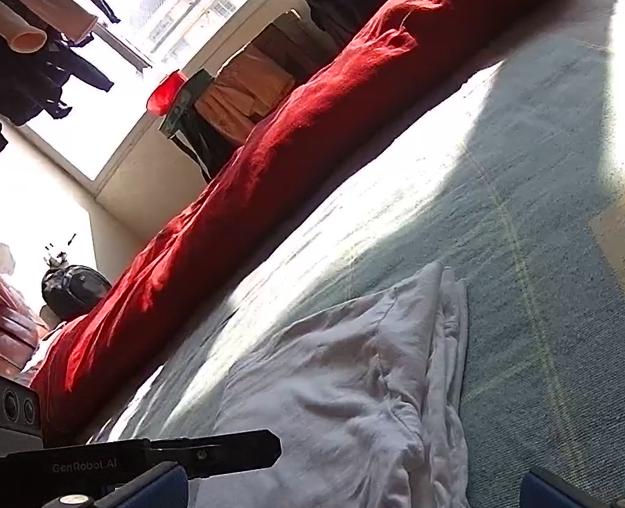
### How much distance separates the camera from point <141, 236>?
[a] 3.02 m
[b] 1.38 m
a

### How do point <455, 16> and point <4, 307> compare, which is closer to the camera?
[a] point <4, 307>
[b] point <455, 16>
b

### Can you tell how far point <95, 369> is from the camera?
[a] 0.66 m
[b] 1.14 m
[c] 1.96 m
b

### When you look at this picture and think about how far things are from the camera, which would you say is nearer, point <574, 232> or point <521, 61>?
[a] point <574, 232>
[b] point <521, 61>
a

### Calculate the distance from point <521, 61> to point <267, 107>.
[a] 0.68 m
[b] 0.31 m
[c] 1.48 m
c

